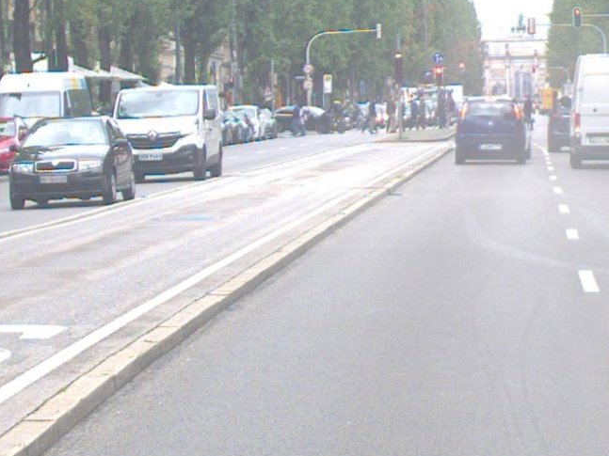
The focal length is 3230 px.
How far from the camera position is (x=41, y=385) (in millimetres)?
16221

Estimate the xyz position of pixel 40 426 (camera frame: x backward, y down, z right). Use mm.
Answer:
(-14287, 870, -1162)

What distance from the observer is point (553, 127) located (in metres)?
75.4

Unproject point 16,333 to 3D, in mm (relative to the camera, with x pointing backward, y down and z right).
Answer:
(-20031, 646, -1782)

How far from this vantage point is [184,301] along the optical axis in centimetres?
2282

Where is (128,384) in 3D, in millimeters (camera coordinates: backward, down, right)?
(-16336, 784, -890)

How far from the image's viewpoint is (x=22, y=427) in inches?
560

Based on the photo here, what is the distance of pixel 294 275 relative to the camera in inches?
1083

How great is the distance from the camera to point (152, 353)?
18201 mm

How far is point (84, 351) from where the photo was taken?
18.1 m

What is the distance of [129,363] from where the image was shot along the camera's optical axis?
17.6 m

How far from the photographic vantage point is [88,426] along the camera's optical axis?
14653 mm
